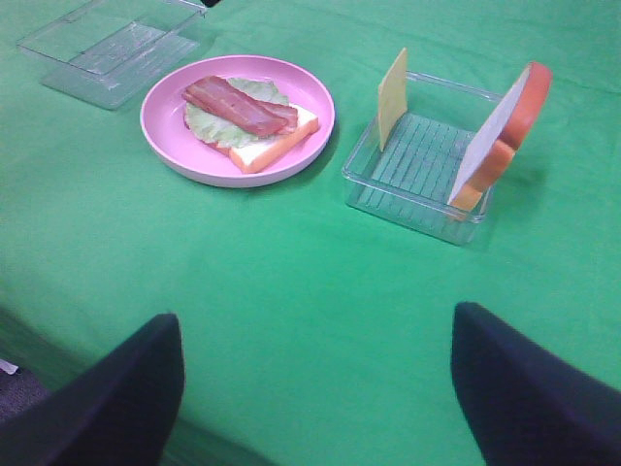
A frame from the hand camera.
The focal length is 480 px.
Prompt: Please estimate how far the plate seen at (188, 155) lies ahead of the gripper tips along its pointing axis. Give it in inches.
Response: 15.5

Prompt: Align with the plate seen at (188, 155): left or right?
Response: left

